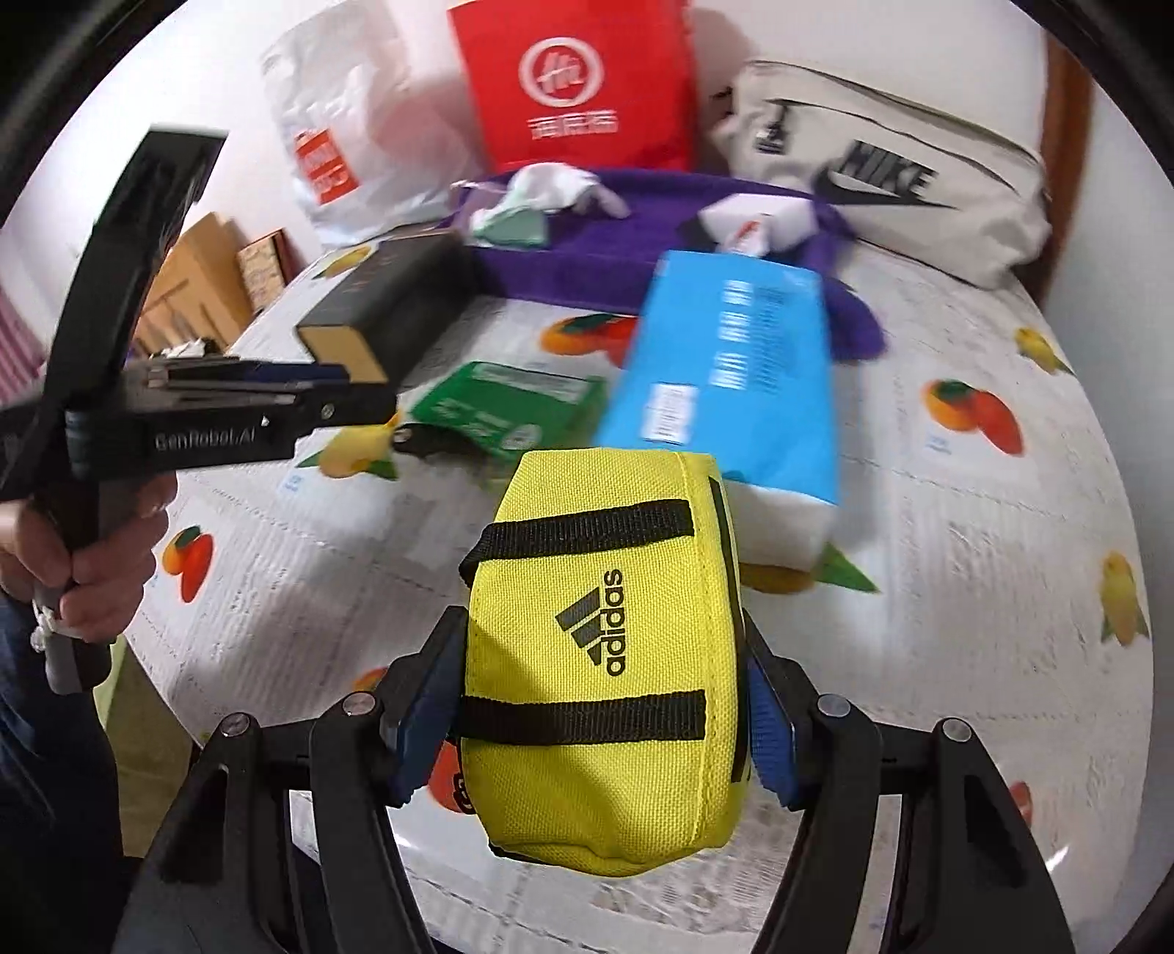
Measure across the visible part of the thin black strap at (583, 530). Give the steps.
Actual span ≈ 6.1 cm
Edges: (464, 558), (689, 507)
Apparent span = √((689 − 464)² + (558 − 507)²) = 231 px
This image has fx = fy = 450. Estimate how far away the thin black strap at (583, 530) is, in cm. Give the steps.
Depth = focal length × actual span ÷ apparent span = 450 × 6.1 ÷ 231 = 11.9 cm
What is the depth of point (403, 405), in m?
0.27
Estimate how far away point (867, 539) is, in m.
0.18
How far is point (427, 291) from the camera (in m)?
0.27
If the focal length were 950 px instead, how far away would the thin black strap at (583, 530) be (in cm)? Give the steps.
Depth = focal length × actual span ÷ apparent span = 950 × 6.1 ÷ 231 = 25.1 cm
